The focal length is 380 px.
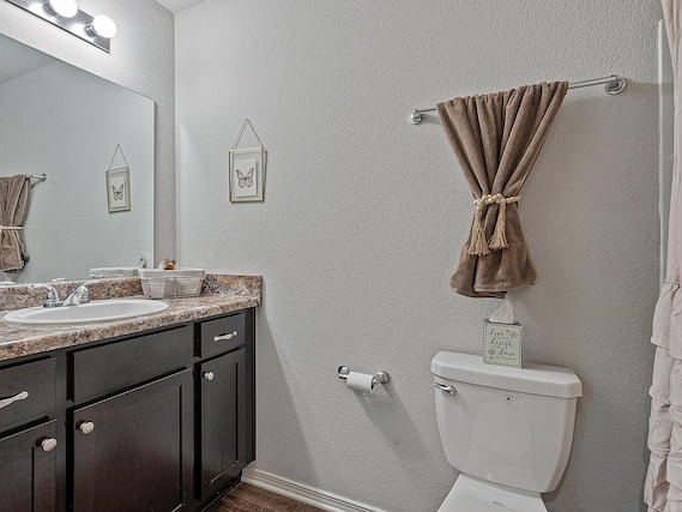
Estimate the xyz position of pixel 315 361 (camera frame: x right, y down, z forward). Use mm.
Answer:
(-115, 481, 1750)

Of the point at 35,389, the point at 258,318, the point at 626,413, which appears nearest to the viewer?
the point at 35,389

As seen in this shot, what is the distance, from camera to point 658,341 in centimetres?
99

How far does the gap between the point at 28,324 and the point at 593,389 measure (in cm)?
184

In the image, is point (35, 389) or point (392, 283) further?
point (392, 283)

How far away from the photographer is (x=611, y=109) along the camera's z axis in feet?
4.11

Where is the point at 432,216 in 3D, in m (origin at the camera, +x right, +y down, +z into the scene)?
(0.35, -0.15, 1.51)

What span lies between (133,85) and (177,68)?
0.30 m

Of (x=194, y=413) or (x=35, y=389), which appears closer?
(x=35, y=389)

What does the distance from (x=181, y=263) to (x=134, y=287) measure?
0.89 ft

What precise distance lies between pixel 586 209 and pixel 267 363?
147cm

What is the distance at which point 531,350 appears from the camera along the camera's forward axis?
1360 mm

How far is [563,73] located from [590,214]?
0.48m

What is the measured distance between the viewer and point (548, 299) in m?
1.34

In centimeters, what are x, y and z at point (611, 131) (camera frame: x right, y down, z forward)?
(87, -40, 125)

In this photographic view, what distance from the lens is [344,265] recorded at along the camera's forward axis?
1.68 m

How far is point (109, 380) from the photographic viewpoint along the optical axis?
121 centimetres

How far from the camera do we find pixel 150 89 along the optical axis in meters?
2.03

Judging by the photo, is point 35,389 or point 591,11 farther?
point 591,11

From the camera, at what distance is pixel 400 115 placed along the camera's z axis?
156cm

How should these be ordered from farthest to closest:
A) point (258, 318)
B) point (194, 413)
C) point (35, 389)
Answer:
point (258, 318)
point (194, 413)
point (35, 389)

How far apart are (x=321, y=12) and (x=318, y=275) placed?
1.17 meters

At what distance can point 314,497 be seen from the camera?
68.8 inches
